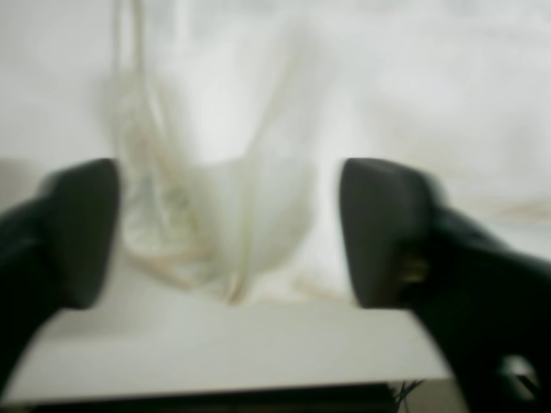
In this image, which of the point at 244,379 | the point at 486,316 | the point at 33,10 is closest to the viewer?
the point at 486,316

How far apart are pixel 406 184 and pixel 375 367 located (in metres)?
0.13

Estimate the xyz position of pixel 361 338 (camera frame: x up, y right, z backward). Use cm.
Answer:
(-6.3, 4.0, -17.3)

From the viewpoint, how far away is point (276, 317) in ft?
0.56

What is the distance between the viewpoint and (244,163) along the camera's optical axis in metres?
0.15

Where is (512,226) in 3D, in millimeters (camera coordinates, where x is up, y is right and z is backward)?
(-9, 103, -166)

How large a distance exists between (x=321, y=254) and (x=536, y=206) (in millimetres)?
94

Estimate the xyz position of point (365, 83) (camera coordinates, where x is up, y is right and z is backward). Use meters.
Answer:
(0.051, 0.037, -0.149)

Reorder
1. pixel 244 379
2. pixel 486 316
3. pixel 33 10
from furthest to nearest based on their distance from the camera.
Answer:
pixel 244 379 > pixel 33 10 > pixel 486 316

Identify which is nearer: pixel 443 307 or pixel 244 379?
pixel 443 307

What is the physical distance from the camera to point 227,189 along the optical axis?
0.15 m

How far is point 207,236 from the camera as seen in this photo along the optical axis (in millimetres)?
158

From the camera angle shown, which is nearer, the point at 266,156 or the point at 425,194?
the point at 425,194

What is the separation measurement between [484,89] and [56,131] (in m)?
0.18

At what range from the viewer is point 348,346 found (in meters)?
0.17

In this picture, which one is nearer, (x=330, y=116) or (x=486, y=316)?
(x=486, y=316)

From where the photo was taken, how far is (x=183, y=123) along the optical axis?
14.5cm

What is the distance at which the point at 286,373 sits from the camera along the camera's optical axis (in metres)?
0.18

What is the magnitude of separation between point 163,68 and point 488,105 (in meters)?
0.13

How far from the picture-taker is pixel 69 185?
80mm

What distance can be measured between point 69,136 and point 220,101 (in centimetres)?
7.0

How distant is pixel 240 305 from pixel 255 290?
1.1 cm

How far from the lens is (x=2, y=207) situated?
0.506 ft
